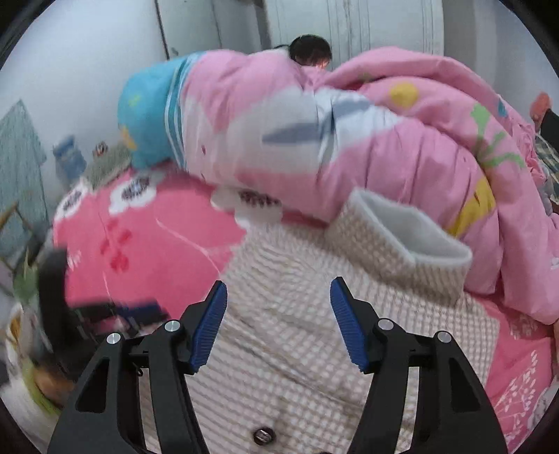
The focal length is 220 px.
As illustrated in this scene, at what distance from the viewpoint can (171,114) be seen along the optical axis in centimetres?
36.9

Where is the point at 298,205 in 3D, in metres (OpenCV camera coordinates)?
(0.031, -0.038, 0.309)

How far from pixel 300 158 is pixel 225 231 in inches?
7.34

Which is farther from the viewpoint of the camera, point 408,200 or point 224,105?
point 224,105

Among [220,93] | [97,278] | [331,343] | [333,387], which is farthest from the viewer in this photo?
[97,278]

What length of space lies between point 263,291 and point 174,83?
43.7 centimetres

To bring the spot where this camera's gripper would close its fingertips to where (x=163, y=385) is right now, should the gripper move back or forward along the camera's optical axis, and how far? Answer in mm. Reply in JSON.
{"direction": "back", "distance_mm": 83}

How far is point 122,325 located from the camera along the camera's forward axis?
0.534 feet

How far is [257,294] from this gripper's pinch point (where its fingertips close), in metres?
0.134

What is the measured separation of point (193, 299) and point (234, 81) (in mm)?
304

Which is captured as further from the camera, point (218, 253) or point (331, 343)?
point (218, 253)

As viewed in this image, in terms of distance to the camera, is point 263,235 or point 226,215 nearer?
point 263,235

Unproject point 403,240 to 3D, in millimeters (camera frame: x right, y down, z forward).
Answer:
(138, 10, 207)

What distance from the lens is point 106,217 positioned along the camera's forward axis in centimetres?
42.1

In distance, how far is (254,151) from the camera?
0.896ft

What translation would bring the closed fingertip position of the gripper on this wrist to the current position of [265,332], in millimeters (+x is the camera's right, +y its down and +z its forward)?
(-14, 76, 92)

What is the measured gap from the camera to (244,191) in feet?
1.410

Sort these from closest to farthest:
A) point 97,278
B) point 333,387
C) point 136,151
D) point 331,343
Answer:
point 333,387 → point 331,343 → point 97,278 → point 136,151

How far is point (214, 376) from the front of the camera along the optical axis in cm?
18.7

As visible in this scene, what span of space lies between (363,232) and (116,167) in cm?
85.3

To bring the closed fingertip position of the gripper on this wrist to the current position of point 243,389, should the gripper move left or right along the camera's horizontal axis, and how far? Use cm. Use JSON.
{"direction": "left", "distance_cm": 3.6}

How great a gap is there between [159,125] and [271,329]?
48.0cm

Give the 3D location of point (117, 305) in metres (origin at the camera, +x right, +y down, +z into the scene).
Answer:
(-0.180, 0.084, 0.184)

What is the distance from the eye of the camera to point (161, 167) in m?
0.562

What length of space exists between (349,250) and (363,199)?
72 mm

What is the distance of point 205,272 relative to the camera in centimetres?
30.1

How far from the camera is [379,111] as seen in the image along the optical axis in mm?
213
